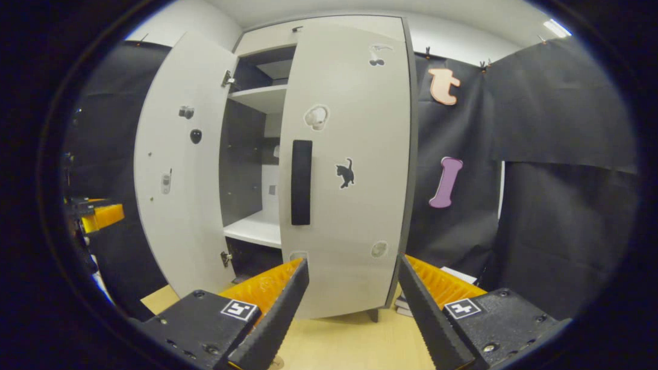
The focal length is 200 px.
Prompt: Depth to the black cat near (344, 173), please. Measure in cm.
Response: Approximately 36.1 centimetres

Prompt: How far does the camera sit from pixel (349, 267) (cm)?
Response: Approximately 39.3 centimetres

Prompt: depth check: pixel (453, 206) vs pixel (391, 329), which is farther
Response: Pixel (453, 206)

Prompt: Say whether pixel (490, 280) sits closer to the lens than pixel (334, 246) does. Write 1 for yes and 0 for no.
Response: 0

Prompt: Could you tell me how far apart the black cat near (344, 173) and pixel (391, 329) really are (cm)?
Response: Approximately 60.5 centimetres

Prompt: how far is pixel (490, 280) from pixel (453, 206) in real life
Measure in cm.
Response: Approximately 57.0 centimetres

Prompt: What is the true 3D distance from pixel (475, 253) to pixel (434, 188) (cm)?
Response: Approximately 54.3 centimetres

